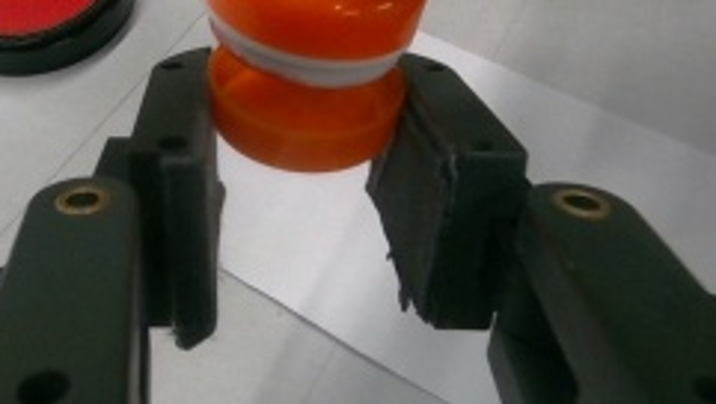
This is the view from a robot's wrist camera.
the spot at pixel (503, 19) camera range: 8.9 inches
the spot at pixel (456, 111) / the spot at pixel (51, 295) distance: 2.4 inches
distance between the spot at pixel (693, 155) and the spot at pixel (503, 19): 2.8 inches
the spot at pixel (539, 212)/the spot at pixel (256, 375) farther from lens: the spot at pixel (256, 375)
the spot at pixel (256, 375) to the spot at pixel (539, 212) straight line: 3.8 inches
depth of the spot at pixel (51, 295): 2.3 inches
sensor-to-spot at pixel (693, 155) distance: 8.1 inches
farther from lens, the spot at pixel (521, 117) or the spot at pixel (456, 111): the spot at pixel (521, 117)
